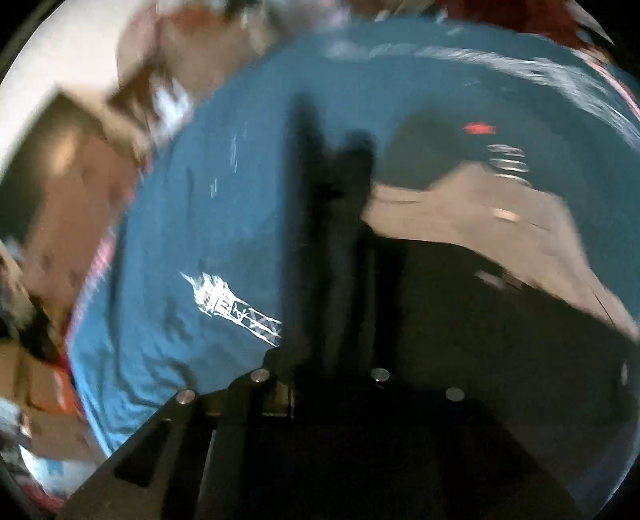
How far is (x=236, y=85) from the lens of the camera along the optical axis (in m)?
0.532

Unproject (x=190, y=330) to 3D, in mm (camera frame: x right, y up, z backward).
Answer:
(-161, -77, -268)

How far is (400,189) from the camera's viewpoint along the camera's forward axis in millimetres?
233

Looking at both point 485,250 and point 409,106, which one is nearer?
point 485,250

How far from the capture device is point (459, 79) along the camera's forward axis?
28.5cm

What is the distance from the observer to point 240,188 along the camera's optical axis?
0.326m

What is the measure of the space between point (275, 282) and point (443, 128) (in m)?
0.282

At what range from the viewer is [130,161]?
3.028ft

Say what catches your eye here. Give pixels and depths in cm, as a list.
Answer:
- dark garment [480, 352]: 15.8 cm
- bedspread [200, 200]: 34.8 cm

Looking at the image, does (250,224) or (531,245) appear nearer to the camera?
(531,245)

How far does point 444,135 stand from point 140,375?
20.62 inches

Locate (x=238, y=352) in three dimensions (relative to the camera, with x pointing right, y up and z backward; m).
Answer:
(-0.082, -0.083, -0.226)

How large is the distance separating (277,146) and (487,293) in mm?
333

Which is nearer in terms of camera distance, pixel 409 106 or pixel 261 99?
pixel 409 106

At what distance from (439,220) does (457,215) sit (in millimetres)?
18

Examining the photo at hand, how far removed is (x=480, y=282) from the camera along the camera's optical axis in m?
0.178

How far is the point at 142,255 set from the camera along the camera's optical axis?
356mm

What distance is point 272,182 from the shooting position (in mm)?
309
